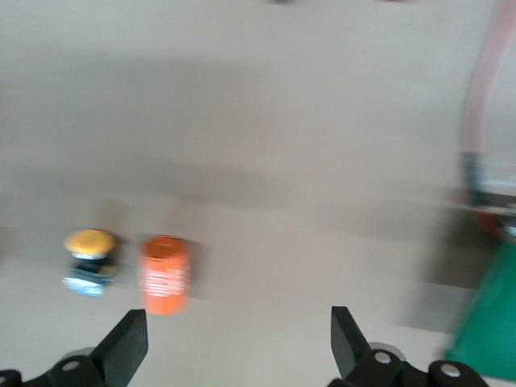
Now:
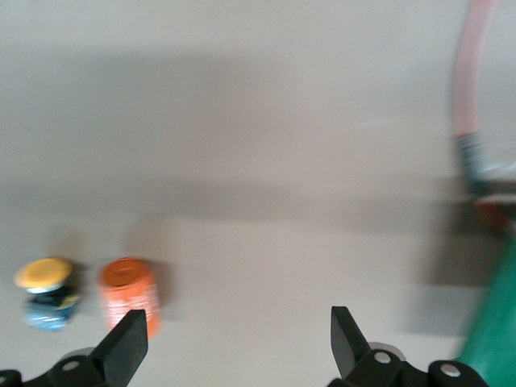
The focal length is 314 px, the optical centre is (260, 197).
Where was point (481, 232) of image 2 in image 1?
[478, 238]
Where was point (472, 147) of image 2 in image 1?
[475, 162]
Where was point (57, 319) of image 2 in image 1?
[97, 286]
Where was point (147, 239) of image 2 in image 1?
[186, 220]
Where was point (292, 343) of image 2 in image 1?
[301, 327]
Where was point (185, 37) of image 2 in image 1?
[246, 51]
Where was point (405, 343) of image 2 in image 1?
[403, 335]
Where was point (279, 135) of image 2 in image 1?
[314, 139]
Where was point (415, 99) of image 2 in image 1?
[431, 119]
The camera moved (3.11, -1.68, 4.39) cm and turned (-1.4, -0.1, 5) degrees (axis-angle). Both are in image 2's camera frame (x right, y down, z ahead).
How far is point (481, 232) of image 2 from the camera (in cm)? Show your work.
Match in image 1: (478, 238)
Lens distortion: small
Without the rotation = (478, 238) rotated by (1.4, 0.1, -5) degrees = (481, 211)
Shift in y = 211 - 232 = -21 px
Pixels from centre = 211 - 197 = 14 px
Depth = (focal length * move down - pixels from centre * move ahead) / shift = (314 * (-1.68) - 14 * 4.39) / (-21) = (-527.52 - 61.46) / (-21) = -588.98 / (-21) = 28.0 cm
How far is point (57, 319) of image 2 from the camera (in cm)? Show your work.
Match in image 1: (97, 286)
Lens distortion: small
Without the rotation = (97, 286) rotated by (1.4, 0.1, -5) degrees = (107, 291)
Shift in x = 107 - 57 = 50 px
Pixels from centre = 107 - 260 = -153 px
Depth = (focal length * move right - pixels from centre * move ahead) / shift = (314 * 3.11 - (-153) * 4.39) / 50 = (976.54 - (-671.67)) / 50 = 1648.21 / 50 = 33.0 cm
